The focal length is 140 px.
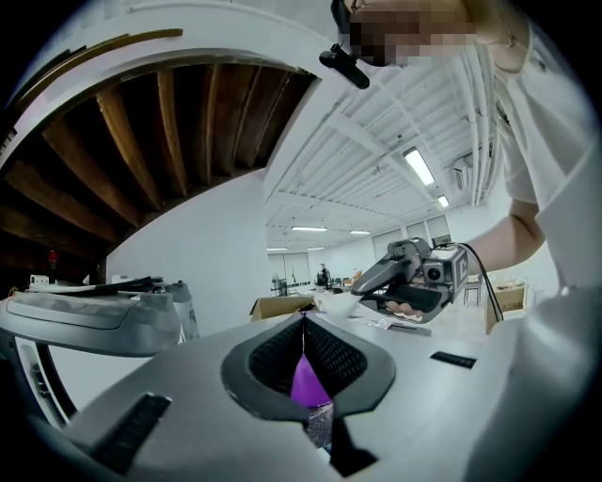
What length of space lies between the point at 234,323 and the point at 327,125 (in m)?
2.202

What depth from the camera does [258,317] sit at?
0.954 m

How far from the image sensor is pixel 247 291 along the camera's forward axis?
146.9 centimetres

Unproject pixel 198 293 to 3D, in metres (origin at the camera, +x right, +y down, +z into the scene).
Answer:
(-1.014, 0.508, 1.174)

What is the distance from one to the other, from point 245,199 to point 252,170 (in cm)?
39.8

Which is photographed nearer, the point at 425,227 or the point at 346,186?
the point at 346,186

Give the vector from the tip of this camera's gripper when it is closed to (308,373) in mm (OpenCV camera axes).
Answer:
(4, 178, 85)

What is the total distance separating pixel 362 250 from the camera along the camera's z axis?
5.317 metres

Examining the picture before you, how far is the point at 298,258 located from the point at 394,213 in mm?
3840

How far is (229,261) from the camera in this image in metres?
1.411

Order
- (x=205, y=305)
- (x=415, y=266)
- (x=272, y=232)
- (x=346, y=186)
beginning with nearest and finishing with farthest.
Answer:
(x=415, y=266), (x=205, y=305), (x=346, y=186), (x=272, y=232)

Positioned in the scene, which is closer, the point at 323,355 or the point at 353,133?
the point at 323,355

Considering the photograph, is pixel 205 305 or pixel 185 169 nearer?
pixel 185 169

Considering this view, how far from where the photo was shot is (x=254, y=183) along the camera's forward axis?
1728 millimetres

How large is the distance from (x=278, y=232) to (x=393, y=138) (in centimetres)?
366.1

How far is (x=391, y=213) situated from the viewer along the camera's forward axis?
14.179 ft

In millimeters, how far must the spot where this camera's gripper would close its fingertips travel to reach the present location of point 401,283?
154

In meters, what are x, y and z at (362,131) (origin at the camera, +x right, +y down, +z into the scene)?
(0.714, -1.296, 1.328)

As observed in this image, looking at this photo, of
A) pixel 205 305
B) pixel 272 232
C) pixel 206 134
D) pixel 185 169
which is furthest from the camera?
pixel 272 232

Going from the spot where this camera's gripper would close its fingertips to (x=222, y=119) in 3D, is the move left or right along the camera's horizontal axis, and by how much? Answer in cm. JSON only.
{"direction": "left", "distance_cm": 60.5}

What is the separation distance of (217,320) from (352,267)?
507.6 cm

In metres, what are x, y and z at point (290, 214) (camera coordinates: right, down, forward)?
(-0.299, -0.735, 3.669)

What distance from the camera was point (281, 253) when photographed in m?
4.985

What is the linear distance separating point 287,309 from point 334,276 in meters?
4.892

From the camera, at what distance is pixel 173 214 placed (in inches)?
44.55

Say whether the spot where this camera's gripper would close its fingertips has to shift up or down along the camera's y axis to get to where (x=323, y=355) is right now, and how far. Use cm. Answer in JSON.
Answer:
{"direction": "down", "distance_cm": 2.2}

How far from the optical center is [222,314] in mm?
1260
